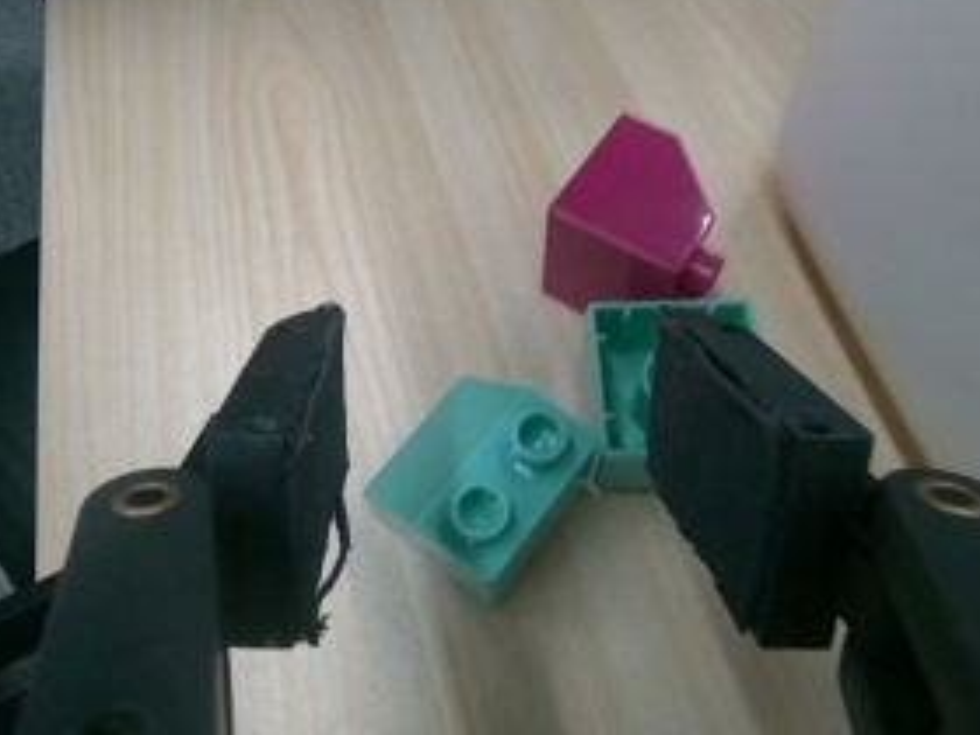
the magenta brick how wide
approx. 3.1 centimeters
